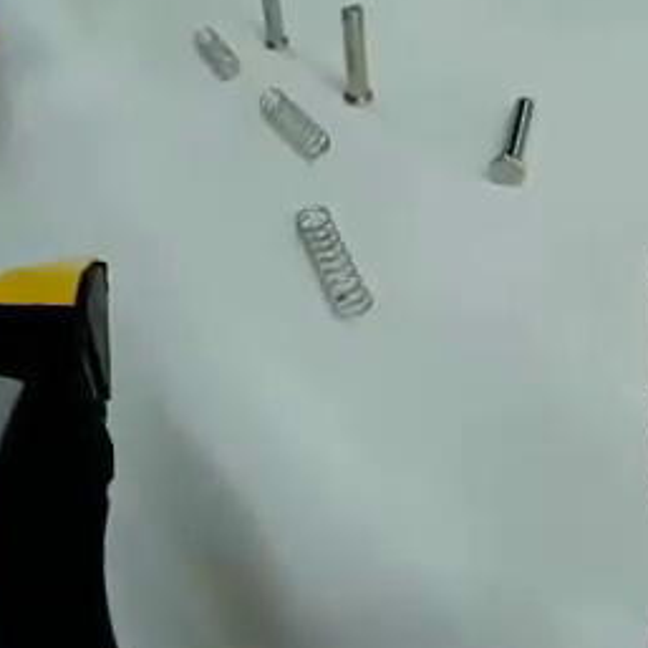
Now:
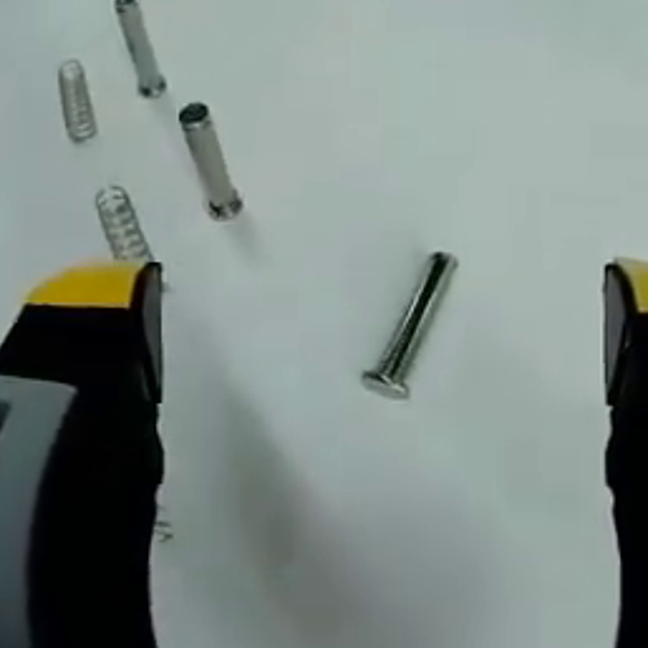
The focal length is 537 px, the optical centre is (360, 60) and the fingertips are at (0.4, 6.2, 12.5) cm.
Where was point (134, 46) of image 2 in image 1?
[268, 7]
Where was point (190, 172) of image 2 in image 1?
[326, 85]
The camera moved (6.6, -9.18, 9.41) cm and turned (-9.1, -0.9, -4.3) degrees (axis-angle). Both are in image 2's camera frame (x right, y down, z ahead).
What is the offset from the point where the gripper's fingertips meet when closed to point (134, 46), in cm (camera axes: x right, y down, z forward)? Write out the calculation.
Same point in image 1: (268, 7)
Lens distortion: too large to triangulate
Depth by eye ≈ 25.4 cm
Right of the camera ≈ -11.4 cm
Down from the camera ≈ -0.7 cm
From the fingertips = (right, down, depth) − fingertips = (-11.4, -0.7, 25.4) − (0.4, 6.2, 12.5) = (-11.8, -6.9, 12.9) cm
Between the fingers? no
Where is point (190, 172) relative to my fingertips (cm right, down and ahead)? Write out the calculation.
Same point in image 1: (326, 85)
Lens distortion: small
With the camera's turn undone = (326, 85) rotated by (9.1, 0.9, 4.3) degrees = (336, -3)
Disparity in y = -3 − 172 = -175 px
Pixels from centre = -3 − 60 = -63 px
Depth = (focal length × move down − pixels from centre × move ahead) ÷ disparity = (537 × (-9.18) − (-63) × 9.41) ÷ (-175) = (-4929.66 − (-592.83)) ÷ (-175) = -4336.83 ÷ (-175) = 24.8 cm
Right of the camera ≈ -8.3 cm
Down from the camera ≈ 5.5 cm
From the fingertips = (right, down, depth) − fingertips = (-8.3, 5.5, 24.8) − (0.4, 6.2, 12.5) = (-8.7, -0.7, 12.3) cm
Between the fingers? no
